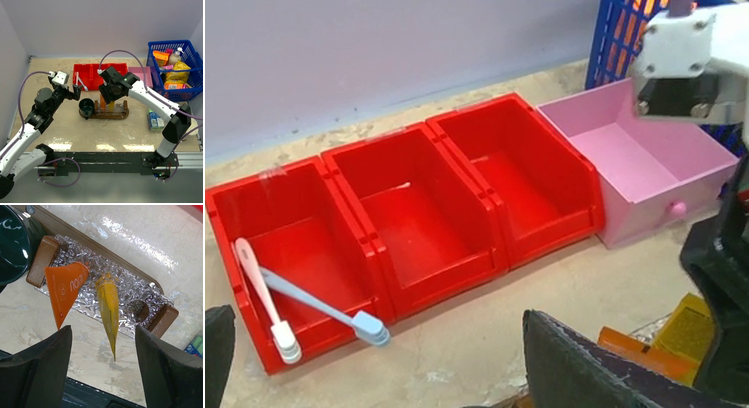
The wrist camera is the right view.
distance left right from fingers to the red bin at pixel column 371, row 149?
24 millimetres to the left
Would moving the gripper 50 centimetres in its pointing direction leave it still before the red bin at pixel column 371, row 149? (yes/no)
no
